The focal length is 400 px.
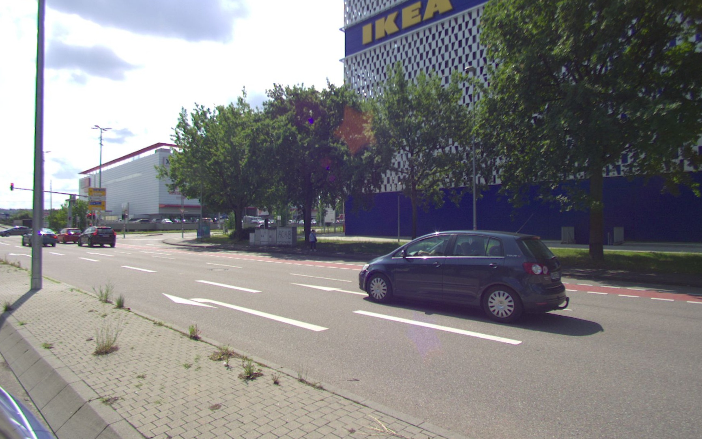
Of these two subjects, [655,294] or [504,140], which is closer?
[655,294]

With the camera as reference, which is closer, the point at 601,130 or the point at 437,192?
the point at 601,130

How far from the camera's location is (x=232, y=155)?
33303 millimetres

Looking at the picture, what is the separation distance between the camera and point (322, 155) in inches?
1047

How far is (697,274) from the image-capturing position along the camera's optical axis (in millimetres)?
15586

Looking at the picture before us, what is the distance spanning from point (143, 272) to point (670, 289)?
55.2ft

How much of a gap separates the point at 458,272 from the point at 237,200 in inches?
1356

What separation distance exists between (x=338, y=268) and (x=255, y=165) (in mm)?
14861

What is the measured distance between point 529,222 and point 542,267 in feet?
99.5

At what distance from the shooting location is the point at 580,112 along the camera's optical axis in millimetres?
15386

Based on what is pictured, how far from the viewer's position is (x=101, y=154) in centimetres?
5276

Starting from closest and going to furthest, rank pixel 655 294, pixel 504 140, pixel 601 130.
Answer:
pixel 655 294 → pixel 601 130 → pixel 504 140

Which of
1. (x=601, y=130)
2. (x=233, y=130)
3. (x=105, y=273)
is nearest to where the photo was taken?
(x=105, y=273)

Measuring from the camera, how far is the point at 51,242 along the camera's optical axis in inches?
1221

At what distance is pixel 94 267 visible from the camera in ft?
49.3

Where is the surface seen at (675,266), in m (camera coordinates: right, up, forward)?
(13.60, -1.92, 17.36)

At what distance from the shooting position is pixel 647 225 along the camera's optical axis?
2900 centimetres

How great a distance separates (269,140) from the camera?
27692mm

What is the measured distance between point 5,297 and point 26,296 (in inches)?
11.4

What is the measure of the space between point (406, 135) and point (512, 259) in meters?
17.3

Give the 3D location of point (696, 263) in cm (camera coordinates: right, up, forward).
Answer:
(1532, -189, 1837)

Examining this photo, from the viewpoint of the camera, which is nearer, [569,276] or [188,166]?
[569,276]

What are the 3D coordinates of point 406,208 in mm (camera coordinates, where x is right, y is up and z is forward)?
(5794, 1091, 42649)
